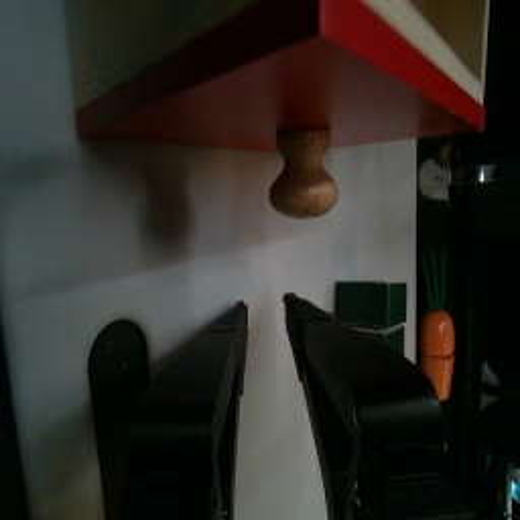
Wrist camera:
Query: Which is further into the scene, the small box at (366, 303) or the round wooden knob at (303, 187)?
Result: It's the small box.
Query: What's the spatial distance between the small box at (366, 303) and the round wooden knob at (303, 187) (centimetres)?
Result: They're about 11.1 centimetres apart.
